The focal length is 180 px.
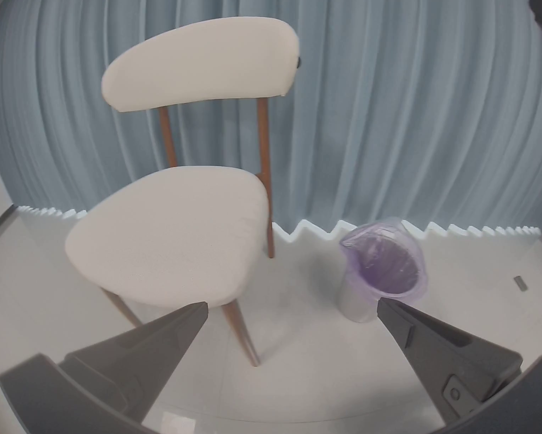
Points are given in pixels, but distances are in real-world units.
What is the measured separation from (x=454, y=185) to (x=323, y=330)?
0.971m

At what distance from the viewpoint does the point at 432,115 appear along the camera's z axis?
1.591 feet

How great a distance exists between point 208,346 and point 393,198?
3.202ft

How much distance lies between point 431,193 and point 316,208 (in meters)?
0.622

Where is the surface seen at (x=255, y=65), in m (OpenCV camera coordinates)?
(-0.039, -0.312, 0.313)

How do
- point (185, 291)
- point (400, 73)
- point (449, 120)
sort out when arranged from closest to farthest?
1. point (185, 291)
2. point (400, 73)
3. point (449, 120)

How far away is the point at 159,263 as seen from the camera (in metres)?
0.243

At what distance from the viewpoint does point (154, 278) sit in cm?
22.8

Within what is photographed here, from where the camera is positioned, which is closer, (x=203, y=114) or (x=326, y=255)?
(x=203, y=114)

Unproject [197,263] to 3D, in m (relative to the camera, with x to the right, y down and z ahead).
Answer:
(-0.101, 0.063, 0.240)

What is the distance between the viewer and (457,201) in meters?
0.711

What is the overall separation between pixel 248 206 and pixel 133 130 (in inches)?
25.43

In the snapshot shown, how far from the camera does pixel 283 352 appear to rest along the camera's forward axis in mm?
484

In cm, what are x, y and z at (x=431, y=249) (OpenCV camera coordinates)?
(84.5, 17.9, 75.4)

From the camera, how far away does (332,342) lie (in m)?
0.495

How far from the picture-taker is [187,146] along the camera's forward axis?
24.79 inches

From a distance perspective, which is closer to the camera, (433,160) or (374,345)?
(374,345)

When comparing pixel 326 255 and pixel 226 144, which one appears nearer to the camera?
pixel 226 144

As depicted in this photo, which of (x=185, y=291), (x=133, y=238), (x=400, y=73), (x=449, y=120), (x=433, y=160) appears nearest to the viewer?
(x=185, y=291)

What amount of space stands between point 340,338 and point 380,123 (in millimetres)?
778

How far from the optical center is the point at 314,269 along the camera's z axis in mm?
738

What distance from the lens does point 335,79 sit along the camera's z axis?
500mm

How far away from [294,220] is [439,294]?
73.9 cm
